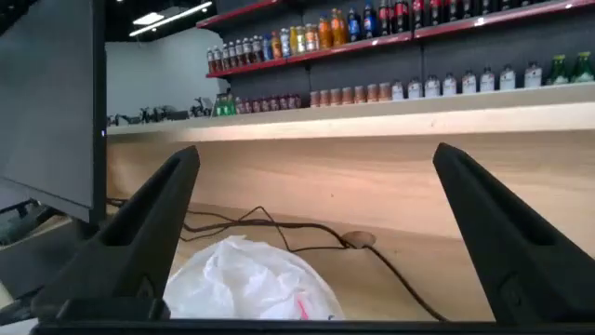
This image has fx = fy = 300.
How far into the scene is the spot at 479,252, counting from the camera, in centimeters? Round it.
Roughly 9 centimeters

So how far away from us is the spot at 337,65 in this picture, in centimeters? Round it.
Roughly 202 centimeters

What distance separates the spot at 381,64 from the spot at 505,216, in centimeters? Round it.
Roughly 198 centimeters

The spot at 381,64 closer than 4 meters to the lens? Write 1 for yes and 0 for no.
1

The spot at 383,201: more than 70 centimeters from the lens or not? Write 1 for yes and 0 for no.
0

